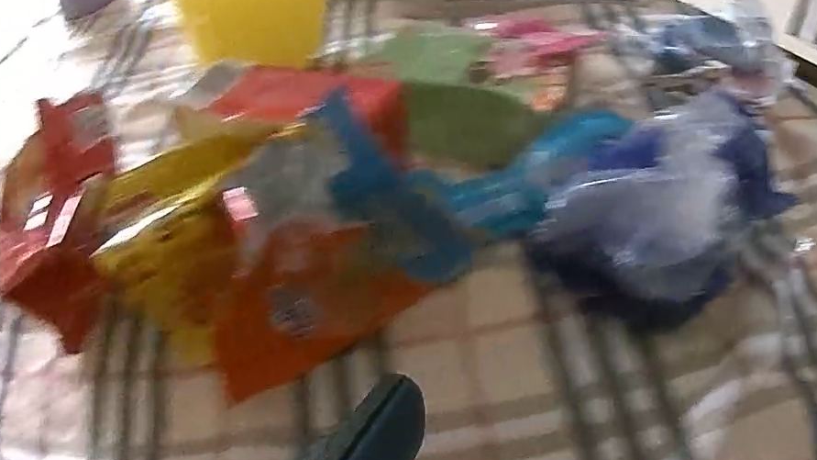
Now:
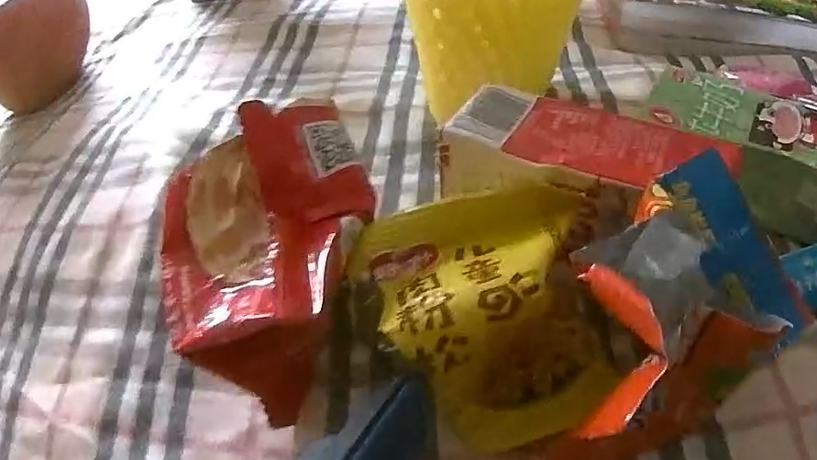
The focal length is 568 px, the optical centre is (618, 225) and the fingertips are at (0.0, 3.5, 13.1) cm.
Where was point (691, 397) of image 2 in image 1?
[335, 310]
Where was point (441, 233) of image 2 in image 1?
[155, 183]
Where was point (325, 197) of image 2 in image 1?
[87, 163]
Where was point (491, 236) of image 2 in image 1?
[187, 181]
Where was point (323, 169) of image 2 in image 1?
[89, 142]
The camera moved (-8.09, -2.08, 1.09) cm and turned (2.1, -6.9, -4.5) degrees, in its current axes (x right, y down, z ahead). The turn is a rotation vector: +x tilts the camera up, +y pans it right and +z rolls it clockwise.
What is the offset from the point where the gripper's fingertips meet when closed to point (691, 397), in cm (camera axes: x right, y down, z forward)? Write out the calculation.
Match in image 1: (335, 310)
Lens distortion: too large to triangulate
Depth ≈ 14.0 cm
Right of the camera ≈ 1.9 cm
Down from the camera ≈ 4.4 cm
From the fingertips = (right, down, depth) - fingertips = (1.9, 4.4, 14.0) - (0.0, 3.5, 13.1) = (1.9, 0.9, 0.9) cm
If I closed now, would that point be between the fingertips? maybe
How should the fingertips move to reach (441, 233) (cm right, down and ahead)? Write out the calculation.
Match in image 1: (155, 183)
Lens distortion: too large to triangulate
Depth ≈ 13.7 cm
Right of the camera = (x - centre x) * depth / focal length = (441 - 618) * 13.7 / 568 = -4.3 cm
Down from the camera = (y - centre y) * depth / focal length = (233 - 225) * 13.7 / 568 = 0.2 cm
From the fingertips = (right, down, depth) - fingertips = (-4.3, 0.2, 13.7) - (0.0, 3.5, 13.1) = (-4.3, -3.3, 0.6) cm
If I closed now, would that point be between the fingertips? no
